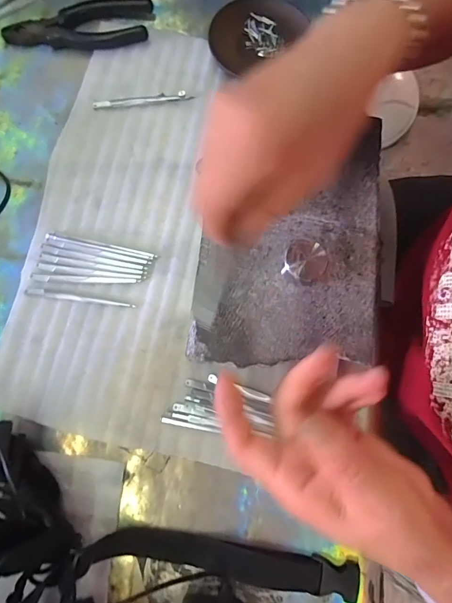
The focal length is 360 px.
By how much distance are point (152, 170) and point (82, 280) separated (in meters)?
0.136

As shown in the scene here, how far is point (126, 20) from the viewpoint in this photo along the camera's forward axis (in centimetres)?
41.0

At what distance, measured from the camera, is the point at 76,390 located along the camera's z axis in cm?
31.7

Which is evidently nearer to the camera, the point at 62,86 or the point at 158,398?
the point at 158,398

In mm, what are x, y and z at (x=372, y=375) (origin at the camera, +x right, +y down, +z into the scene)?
(79, 41, 199)

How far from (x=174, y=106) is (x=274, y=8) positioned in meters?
0.168

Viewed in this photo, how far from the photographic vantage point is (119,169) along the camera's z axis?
37.9cm

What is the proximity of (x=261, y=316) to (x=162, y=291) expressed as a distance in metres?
0.109

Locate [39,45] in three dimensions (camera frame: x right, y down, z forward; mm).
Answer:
(-214, -290, 405)

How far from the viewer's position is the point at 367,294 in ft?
1.009

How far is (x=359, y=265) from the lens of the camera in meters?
0.311

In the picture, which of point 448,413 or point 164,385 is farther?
point 164,385

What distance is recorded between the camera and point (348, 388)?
0.205m

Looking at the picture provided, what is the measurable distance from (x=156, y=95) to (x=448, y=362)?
0.380 metres

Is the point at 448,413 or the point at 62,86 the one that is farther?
the point at 62,86

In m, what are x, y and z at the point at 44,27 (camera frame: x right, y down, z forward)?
(-0.203, -0.304, 0.397)

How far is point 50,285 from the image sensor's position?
348 mm

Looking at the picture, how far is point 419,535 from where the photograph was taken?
18.1 centimetres

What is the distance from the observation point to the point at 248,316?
11.66 inches

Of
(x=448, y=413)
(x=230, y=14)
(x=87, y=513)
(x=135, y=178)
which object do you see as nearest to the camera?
(x=448, y=413)

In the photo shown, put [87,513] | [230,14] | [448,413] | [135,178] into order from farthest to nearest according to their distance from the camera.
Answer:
[230,14]
[135,178]
[87,513]
[448,413]

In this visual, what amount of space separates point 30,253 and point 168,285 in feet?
0.466

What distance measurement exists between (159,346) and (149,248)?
0.326ft
